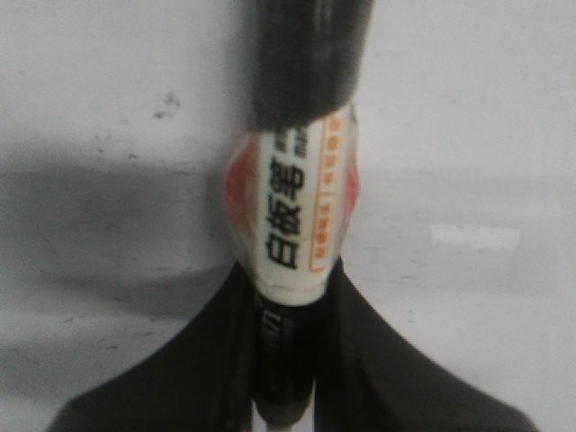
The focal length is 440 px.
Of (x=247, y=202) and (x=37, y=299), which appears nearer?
(x=247, y=202)

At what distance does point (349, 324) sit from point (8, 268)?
0.101 meters

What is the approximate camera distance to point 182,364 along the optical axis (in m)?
0.073

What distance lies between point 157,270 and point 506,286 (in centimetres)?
9.7

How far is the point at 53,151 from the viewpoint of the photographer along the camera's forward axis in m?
0.104

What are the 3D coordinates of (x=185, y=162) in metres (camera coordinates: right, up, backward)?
(-0.024, 0.008, -0.104)

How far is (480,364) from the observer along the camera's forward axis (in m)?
0.142

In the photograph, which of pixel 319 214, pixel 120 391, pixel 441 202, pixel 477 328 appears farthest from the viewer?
pixel 477 328

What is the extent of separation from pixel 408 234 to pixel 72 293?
3.89 inches

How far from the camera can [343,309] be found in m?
0.092

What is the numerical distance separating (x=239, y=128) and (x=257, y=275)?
0.107 feet

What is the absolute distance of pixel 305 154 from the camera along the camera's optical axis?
8.0 centimetres

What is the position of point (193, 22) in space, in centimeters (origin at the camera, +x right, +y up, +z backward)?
(-1.8, 3.3, -8.5)

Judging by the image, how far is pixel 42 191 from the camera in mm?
111

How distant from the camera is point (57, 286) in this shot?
0.430 ft

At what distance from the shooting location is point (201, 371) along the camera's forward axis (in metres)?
0.070

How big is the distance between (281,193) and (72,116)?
5.1 cm

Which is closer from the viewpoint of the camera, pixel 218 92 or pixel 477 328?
pixel 218 92

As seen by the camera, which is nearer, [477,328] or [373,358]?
[373,358]

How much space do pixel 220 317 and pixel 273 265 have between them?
0.049 feet

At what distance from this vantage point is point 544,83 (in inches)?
3.49

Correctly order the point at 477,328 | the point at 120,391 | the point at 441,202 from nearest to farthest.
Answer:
the point at 120,391
the point at 441,202
the point at 477,328

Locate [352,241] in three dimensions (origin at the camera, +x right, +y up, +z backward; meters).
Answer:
(0.017, -0.012, -0.115)
